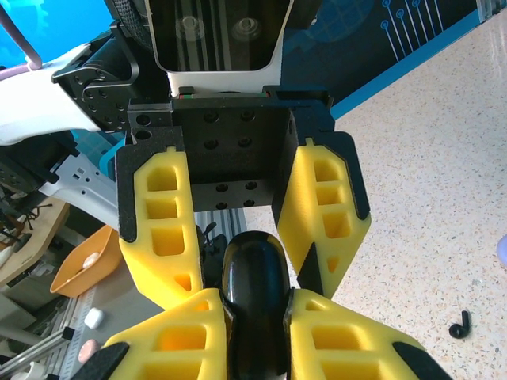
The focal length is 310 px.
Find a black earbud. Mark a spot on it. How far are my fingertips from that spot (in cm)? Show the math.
Where the fingertips would meet: at (259, 308), depth ~ 9.3 cm
Black earbud: at (458, 332), depth ~ 32.8 cm
Ahead = object depth - fingertip depth = 32.8 - 9.3 = 23.5 cm
Right of the fingertips ~ 21.7 cm
Down from the fingertips ~ 11.4 cm
Straight-line distance = sqrt(ahead**2 + right**2 + down**2) = sqrt(23.5**2 + 21.7**2 + 11.4**2) = 34.0 cm
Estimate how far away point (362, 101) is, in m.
0.713
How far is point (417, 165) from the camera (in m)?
0.505
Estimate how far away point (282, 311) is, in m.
0.082
